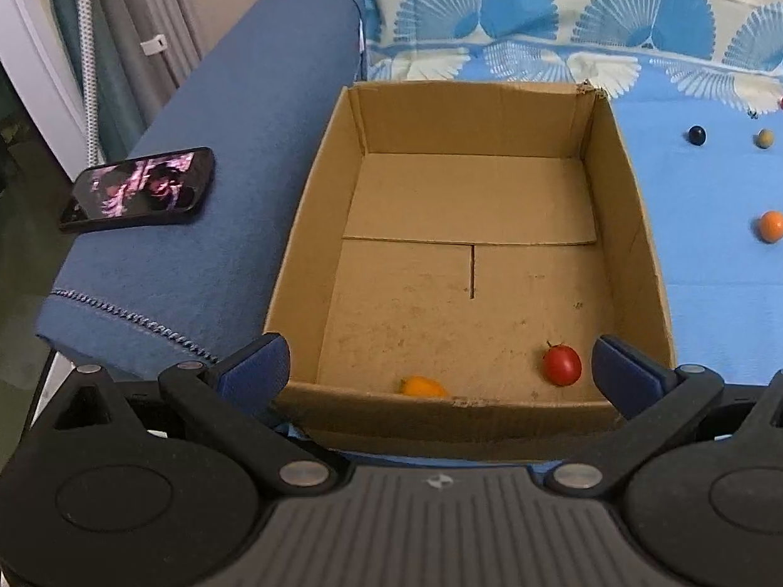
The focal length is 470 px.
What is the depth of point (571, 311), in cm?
41.4
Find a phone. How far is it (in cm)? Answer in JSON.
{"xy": [156, 189], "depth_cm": 33.4}
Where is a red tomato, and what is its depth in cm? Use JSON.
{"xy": [562, 365], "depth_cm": 35.7}
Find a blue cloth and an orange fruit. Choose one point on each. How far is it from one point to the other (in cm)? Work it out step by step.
Blue cloth: pixel (169, 294), depth ~ 30.0 cm
Orange fruit: pixel (417, 382), depth ~ 34.7 cm
Difference in the image plane ~ 19.5 cm
Depth difference = 34.7 - 30.0 = 4.7 cm
Distance = sqrt(difference in the image plane**2 + depth difference**2) = sqrt(19.5**2 + 4.7**2) = 20.1 cm
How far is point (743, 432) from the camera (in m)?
0.06
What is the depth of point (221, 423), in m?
0.07
